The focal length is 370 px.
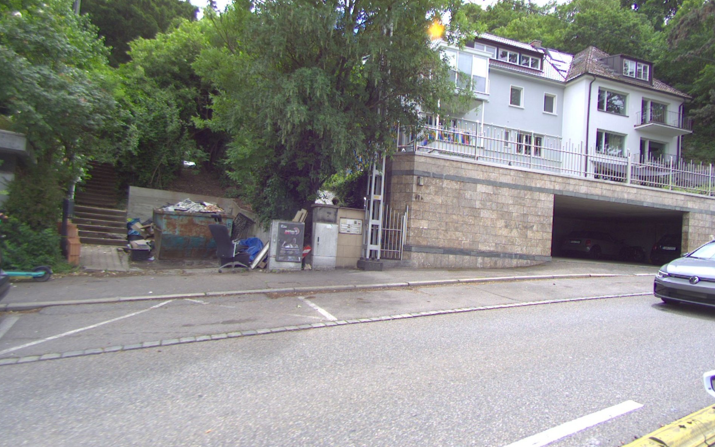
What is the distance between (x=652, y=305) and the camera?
7.31 metres

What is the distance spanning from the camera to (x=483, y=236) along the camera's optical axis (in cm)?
1197

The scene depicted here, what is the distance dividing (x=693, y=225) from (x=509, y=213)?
854 cm

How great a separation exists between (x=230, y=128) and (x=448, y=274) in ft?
20.5

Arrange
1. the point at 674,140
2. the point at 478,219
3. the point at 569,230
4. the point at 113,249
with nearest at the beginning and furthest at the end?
the point at 113,249 → the point at 478,219 → the point at 569,230 → the point at 674,140

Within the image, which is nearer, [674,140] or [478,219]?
[478,219]

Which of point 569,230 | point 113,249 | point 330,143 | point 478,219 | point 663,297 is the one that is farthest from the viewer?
point 569,230

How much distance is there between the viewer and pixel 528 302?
7.27m

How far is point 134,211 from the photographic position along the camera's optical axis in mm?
13297

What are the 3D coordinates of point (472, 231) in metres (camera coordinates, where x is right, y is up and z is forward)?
(3.67, -0.24, 11.84)

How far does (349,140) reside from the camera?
8326 mm

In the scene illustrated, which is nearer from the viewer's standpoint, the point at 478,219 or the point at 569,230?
the point at 478,219

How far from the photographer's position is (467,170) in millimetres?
11810

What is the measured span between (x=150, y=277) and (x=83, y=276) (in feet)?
3.68

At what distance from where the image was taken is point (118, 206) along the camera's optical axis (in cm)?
1312

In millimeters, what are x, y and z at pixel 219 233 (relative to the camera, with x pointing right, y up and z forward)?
(-3150, -231, 8553)

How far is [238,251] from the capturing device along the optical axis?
9328 millimetres

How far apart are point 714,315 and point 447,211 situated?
6412mm

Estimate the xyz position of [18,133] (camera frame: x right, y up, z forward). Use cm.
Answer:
(-654, 166, 727)

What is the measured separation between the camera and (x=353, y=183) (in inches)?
572

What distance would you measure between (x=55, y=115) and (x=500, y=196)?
11.6 m

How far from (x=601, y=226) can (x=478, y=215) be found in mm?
15967

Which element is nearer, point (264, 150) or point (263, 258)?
point (264, 150)
